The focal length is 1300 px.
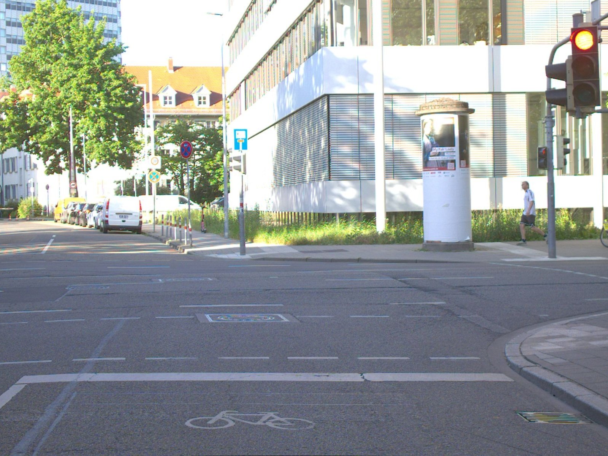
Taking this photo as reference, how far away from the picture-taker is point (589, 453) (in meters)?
8.26

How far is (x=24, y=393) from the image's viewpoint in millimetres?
10580

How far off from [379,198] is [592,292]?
87.2 ft

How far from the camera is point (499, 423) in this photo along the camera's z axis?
30.7 ft

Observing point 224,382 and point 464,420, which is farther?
point 224,382

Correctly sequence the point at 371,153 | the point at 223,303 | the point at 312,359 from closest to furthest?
1. the point at 312,359
2. the point at 223,303
3. the point at 371,153

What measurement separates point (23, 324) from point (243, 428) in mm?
8109

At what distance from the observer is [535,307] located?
18.3 meters

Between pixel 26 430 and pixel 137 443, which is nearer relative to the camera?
pixel 137 443

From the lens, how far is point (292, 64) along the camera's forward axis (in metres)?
61.7

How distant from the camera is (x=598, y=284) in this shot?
22.5m

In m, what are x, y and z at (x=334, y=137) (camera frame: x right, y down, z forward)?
(1.12, -3.34, 48.50)

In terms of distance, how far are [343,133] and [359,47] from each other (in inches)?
123

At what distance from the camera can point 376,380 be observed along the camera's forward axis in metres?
11.4

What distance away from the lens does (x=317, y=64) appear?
169 ft

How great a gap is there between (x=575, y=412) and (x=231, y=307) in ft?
29.3

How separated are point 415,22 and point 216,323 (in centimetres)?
3777

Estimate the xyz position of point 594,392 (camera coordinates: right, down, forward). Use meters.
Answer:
(2.34, 1.32, 10.55)

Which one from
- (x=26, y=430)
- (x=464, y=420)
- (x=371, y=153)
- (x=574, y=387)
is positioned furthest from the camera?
(x=371, y=153)

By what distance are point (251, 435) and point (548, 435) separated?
6.64 feet

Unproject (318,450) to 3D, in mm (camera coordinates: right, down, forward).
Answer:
(90, 1405, 8295)

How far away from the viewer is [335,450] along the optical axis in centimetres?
823

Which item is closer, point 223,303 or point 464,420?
point 464,420
